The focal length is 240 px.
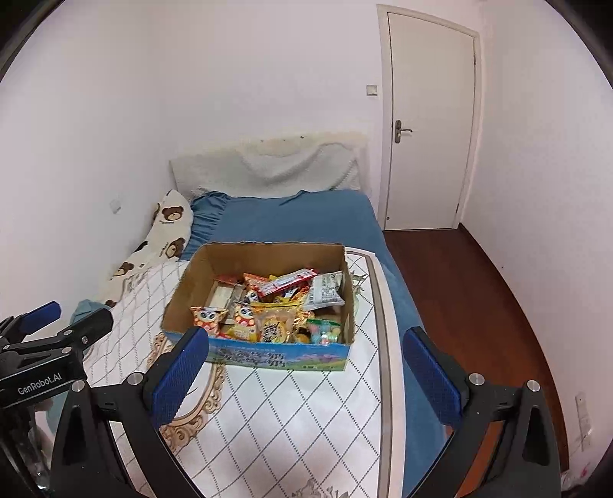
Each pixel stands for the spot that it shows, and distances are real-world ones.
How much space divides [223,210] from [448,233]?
6.585 feet

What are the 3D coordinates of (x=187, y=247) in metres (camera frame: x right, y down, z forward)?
(-0.695, -0.062, 1.317)

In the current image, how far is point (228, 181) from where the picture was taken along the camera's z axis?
5.468 feet

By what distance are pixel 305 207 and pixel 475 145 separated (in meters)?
1.598

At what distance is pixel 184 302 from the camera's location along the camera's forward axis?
0.441m

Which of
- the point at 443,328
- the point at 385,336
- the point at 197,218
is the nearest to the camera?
the point at 385,336

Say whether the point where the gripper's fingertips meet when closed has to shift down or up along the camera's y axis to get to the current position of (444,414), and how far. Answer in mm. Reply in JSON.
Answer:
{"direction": "down", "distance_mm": 24}

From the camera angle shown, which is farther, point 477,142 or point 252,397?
point 477,142

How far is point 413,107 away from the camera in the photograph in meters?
1.354

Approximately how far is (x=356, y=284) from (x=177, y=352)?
503 millimetres

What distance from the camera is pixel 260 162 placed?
5.219 feet

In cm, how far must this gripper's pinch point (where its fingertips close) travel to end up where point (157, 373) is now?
8.3

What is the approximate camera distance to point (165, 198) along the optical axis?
1426 millimetres

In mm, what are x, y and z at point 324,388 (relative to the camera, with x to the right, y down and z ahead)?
(38, 231, 374)

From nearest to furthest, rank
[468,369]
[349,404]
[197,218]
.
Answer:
[349,404] → [468,369] → [197,218]

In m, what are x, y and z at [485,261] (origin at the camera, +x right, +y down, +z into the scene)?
(1.610, 0.032, 1.631)

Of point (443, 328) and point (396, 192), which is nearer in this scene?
point (443, 328)

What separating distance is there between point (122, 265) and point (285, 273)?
110.9 cm

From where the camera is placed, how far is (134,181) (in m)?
1.201

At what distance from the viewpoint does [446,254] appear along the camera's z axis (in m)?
1.754

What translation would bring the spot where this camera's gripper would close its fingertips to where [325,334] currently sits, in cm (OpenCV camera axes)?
(4.1, 10.4, 28.9)

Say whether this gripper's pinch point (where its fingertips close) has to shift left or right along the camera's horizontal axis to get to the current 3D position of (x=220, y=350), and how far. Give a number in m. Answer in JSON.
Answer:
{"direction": "left", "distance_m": 0.142}

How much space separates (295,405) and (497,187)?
2.033m

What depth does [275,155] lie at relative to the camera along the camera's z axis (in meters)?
1.568

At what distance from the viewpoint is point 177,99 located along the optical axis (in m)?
1.266

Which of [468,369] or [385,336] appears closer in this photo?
[385,336]

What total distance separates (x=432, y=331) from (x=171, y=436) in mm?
1392
